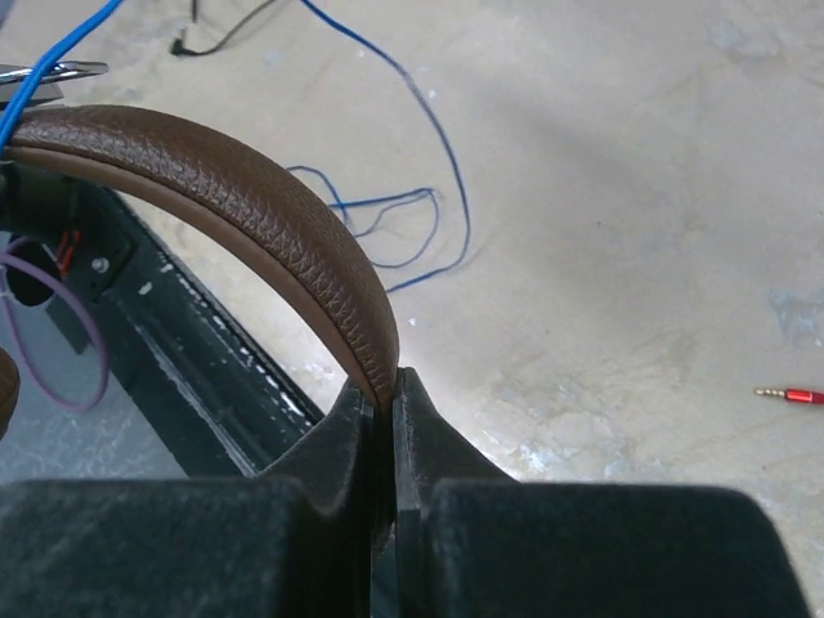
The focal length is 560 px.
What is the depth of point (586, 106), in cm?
36.2
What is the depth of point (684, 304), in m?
0.333
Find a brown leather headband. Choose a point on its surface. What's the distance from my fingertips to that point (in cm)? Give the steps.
Where the fingertips would meet: pixel (383, 375), depth ~ 15.0 cm
Brown leather headband: pixel (131, 148), depth ~ 10.1 cm
Ahead = object depth - fingertip depth = 10.1 - 15.0 = -4.9 cm
Right of the fingertips ~ -4.5 cm
Down from the fingertips ~ -4.6 cm
Distance = sqrt(ahead**2 + right**2 + down**2) = sqrt((-4.9)**2 + (-4.5)**2 + (-4.6)**2) = 8.1 cm
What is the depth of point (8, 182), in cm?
46.2
